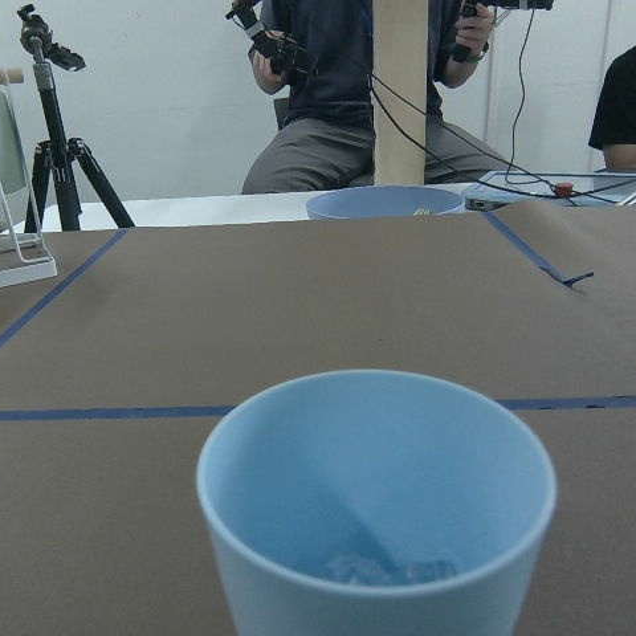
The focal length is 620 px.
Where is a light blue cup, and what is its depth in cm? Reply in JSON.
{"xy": [376, 502], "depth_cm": 18.3}
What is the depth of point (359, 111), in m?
1.560
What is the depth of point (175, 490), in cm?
26.9
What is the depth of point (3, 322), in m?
0.463
